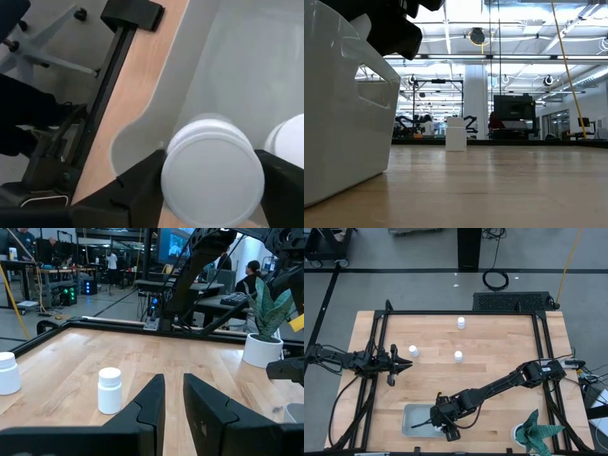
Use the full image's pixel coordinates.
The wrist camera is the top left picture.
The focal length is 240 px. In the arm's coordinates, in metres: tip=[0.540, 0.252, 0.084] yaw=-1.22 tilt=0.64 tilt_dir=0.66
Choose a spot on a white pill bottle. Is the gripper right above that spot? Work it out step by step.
White pill bottle: pixel (213, 177)
Spot straight below the gripper: (207, 158)
Error right in the image ≈ 0.005 m
Error up in the image ≈ -0.008 m
Image right, in the arm's axes = (cos(yaw), sin(yaw)) = (cos(-1.22), sin(-1.22)) = (0.344, -0.939)
Image up, in the arm's axes = (-sin(yaw), cos(yaw)) = (0.939, 0.344)
Move = error right * image right + error up * image up = 0.005 * (0.344, -0.939) + (-0.008) * (0.939, 0.344) = (-0.006, -0.007) m
Goal = tip + move = (0.540, 0.252) + (-0.006, -0.007) = (0.534, 0.245) m
Distance to move = sqrt((-0.006)^2 + (-0.007)^2) = 0.009 m
Lined up (within 0.02 m)? 0.009 < 0.02, so yes
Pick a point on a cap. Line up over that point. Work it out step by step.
Cap: pixel (202, 135)
Spot straight below the gripper: (207, 158)
Error right in the image ≈ 0.002 m
Error up in the image ≈ 0.006 m
Image right, in the arm's axes = (cos(yaw), sin(yaw)) = (cos(-1.22), sin(-1.22)) = (0.344, -0.939)
Image up, in the arm's axes = (-sin(yaw), cos(yaw)) = (0.939, 0.344)
Move = error right * image right + error up * image up = 0.002 * (0.344, -0.939) + 0.006 * (0.939, 0.344) = (0.006, 0.000) m
Goal = tip + move = (0.540, 0.252) + (0.006, 0.000) = (0.546, 0.252) m
Distance to move = sqrt(0.006^2 + 0.000^2) = 0.006 m
Already lined up (within 0.02 m)? 0.006 < 0.02, so yes
